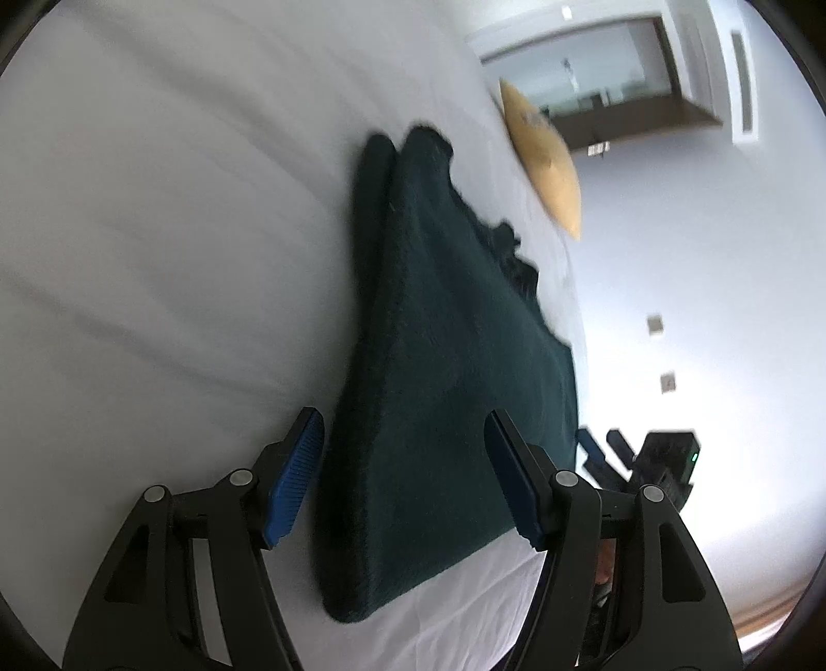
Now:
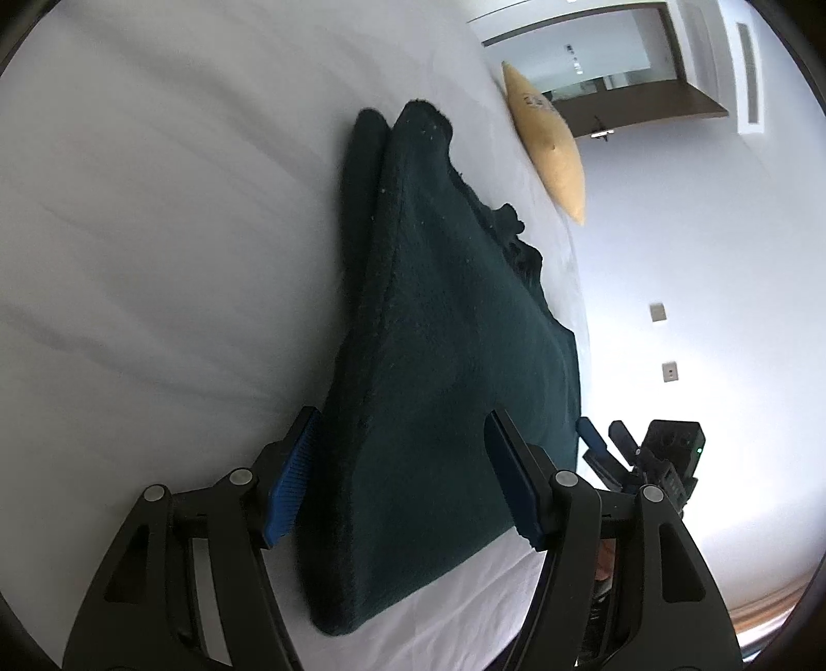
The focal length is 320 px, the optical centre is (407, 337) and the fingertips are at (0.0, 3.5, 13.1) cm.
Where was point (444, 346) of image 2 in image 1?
[444, 348]
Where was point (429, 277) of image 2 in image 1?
[433, 286]
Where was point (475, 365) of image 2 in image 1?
[475, 370]
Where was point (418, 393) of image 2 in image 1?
[421, 394]
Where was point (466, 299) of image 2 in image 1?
[464, 307]
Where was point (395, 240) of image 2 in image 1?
[403, 251]
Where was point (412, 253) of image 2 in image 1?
[418, 264]
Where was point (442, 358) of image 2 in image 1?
[442, 359]
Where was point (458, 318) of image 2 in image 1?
[460, 324]
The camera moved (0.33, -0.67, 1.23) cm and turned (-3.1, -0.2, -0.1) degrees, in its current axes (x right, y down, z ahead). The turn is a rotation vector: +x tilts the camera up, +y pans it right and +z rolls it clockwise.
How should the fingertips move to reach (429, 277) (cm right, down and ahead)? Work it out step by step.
Same point in image 1: (433, 286)
Lens distortion: small
Corrected for the turn = (433, 286) rotated by (3.1, 0.2, 0.1) degrees = (435, 268)
Shift in y = 268 - 277 = -9 px, too small to triangulate
Depth ~ 15.7 cm
Right of the camera = (x - centre x) * depth / focal length = (429 - 407) * 15.7 / 320 = 1.1 cm
Down from the camera = (y - centre y) * depth / focal length = (277 - 337) * 15.7 / 320 = -2.9 cm
Offset = (right, down, depth) - fingertips = (1.1, -2.9, 15.7) - (0.0, 3.5, 13.1) = (1.1, -6.4, 2.6) cm
Between the fingers? no
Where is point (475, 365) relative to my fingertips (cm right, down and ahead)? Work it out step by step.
Same point in image 1: (475, 370)
Lens distortion: small
Corrected for the turn = (475, 370) rotated by (3.1, 0.2, 0.1) degrees = (476, 353)
Shift in y = 353 - 365 = -12 px
Pixels from centre = 353 - 337 = 16 px
Depth = (focal length * move down - pixels from centre * move ahead) / shift = (320 * (-0.67) - 16 * 1.23) / (-12) = (-214.4 - 19.68) / (-12) = -234.08 / (-12) = 19.5 cm
Right of the camera = (x - centre x) * depth / focal length = (475 - 407) * 19.5 / 320 = 4.1 cm
Down from the camera = (y - centre y) * depth / focal length = (365 - 337) * 19.5 / 320 = 1.7 cm
Offset = (right, down, depth) - fingertips = (4.1, 1.7, 19.5) - (0.0, 3.5, 13.1) = (4.1, -1.8, 6.4) cm
Between the fingers? no
